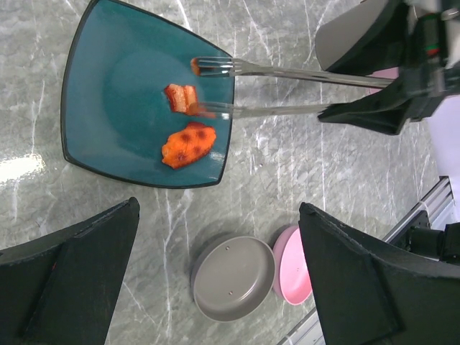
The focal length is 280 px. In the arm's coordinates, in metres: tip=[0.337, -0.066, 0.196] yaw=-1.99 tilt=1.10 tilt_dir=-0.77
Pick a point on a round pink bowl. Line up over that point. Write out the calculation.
Round pink bowl: at (292, 284)
Going straight down, the gripper lands at: (129, 205)
Error right in the picture ≈ 0.245 m
Error up in the picture ≈ -0.117 m
Picture right, in the arm's axes = (cos(yaw), sin(yaw)) = (cos(-1.99), sin(-1.99)) = (-0.407, -0.913)
Picture up, in the arm's axes = (-sin(yaw), cos(yaw)) = (0.913, -0.407)
Move = error right * picture right + error up * picture up = 0.245 * (-0.407, -0.913) + (-0.117) * (0.913, -0.407) = (-0.207, -0.176) m
Goal = tip + move = (0.337, -0.066) + (-0.207, -0.176) = (0.130, -0.242) m
Distance to move = sqrt((-0.207)^2 + (-0.176)^2) = 0.272 m
Lined up before the move (within 0.02 m)? 0.272 >= 0.02, so no
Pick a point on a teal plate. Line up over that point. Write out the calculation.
Teal plate: at (128, 53)
Going straight down, the gripper lands at: (129, 205)
Error right in the picture ≈ -0.015 m
Error up in the picture ≈ 0.159 m
Picture right, in the arm's axes = (cos(yaw), sin(yaw)) = (cos(-1.99), sin(-1.99)) = (-0.407, -0.913)
Picture up, in the arm's axes = (-sin(yaw), cos(yaw)) = (0.913, -0.407)
Move = error right * picture right + error up * picture up = -0.015 * (-0.407, -0.913) + 0.159 * (0.913, -0.407) = (0.151, -0.051) m
Goal = tip + move = (0.337, -0.066) + (0.151, -0.051) = (0.488, -0.117) m
Distance to move = sqrt(0.151^2 + (-0.051)^2) = 0.159 m
Lined up before the move (within 0.02 m)? 0.159 >= 0.02, so no
